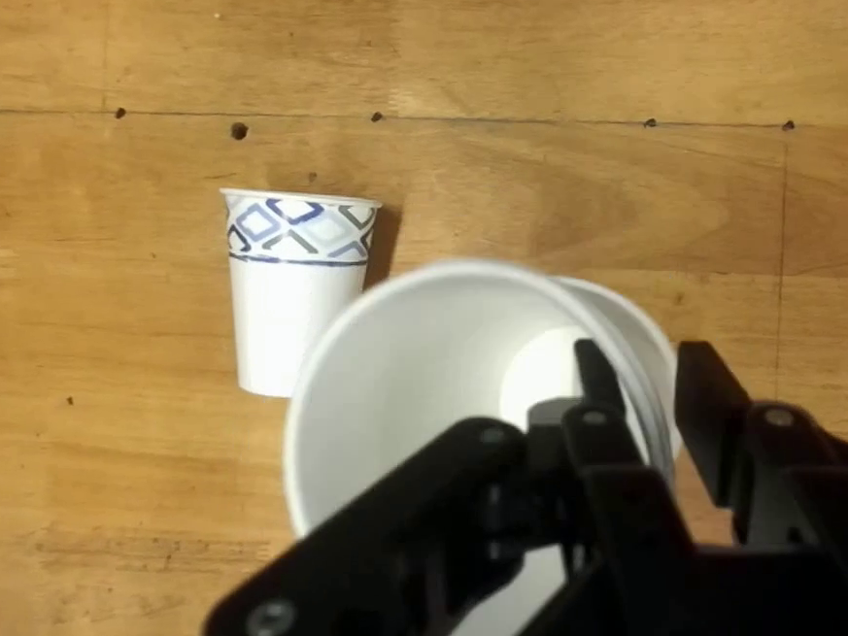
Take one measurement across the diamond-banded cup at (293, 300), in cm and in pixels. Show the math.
Physical size ≈ 9.6 cm
Opposite edges: (286, 396), (301, 194)
Size in pixels = √((301 − 286)² + (396 − 194)²) = 203 px
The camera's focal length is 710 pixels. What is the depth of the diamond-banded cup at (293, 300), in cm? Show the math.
Distance from the camera = focal length × physical size ÷ size in pixels = 710 × 9.6 ÷ 203 = 33.6 cm
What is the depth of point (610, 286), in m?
0.37
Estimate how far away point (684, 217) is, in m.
0.37
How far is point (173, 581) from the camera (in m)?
0.40
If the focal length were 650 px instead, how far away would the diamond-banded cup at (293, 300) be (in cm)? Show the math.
Distance from the camera = focal length × physical size ÷ size in pixels = 650 × 9.6 ÷ 203 = 30.7 cm
